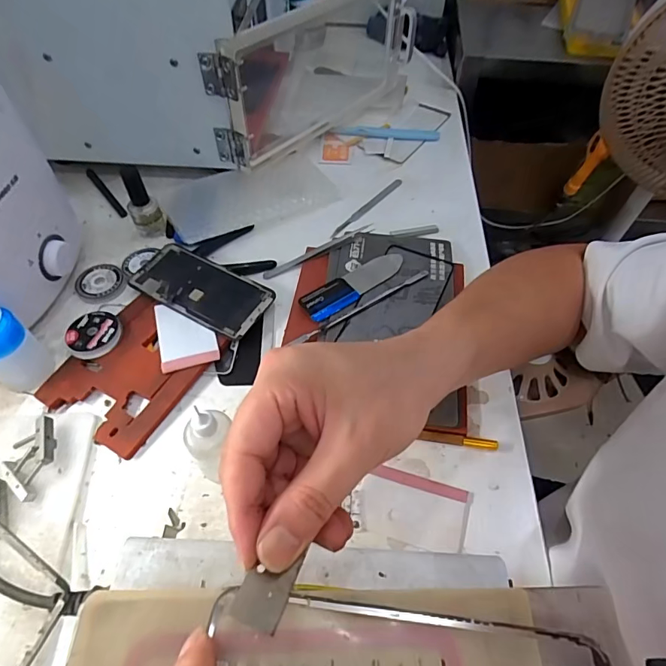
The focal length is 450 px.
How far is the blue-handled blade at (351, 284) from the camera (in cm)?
45.8
